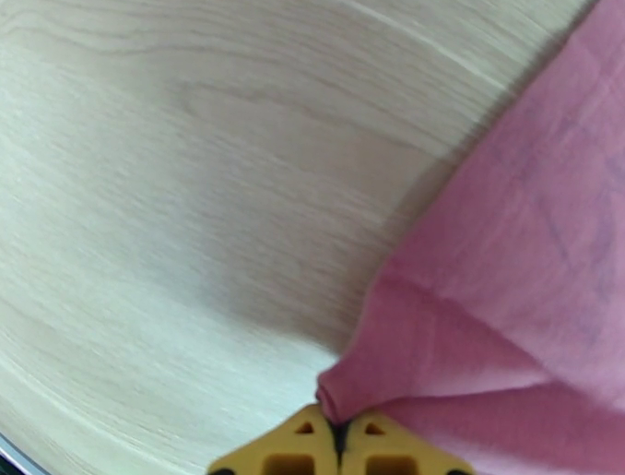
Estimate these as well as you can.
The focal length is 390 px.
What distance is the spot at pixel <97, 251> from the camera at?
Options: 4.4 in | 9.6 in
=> 4.4 in
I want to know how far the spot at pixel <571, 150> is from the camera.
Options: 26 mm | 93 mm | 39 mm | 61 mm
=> 93 mm
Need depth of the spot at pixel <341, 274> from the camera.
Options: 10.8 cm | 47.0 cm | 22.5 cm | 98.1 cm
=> 10.8 cm
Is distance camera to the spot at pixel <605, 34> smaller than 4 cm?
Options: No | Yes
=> No
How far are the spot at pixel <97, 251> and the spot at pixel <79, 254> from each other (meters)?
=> 0.009 m
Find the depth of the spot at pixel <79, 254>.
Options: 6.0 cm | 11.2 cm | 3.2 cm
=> 11.2 cm
